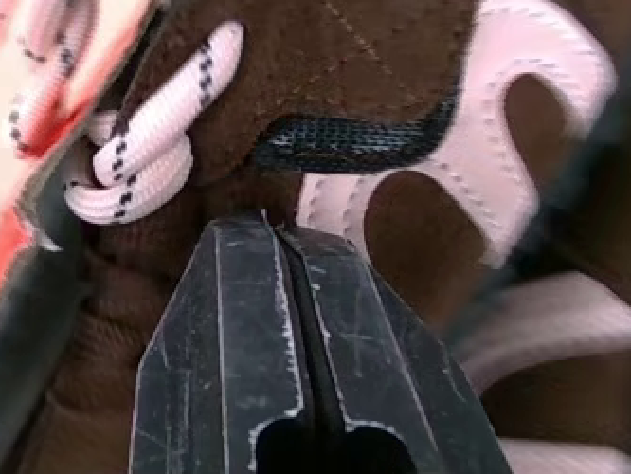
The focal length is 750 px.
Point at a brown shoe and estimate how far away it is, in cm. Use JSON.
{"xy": [438, 33], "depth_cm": 9.8}
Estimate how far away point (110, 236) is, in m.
0.098
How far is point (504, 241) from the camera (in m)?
0.112
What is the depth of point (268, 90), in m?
0.097
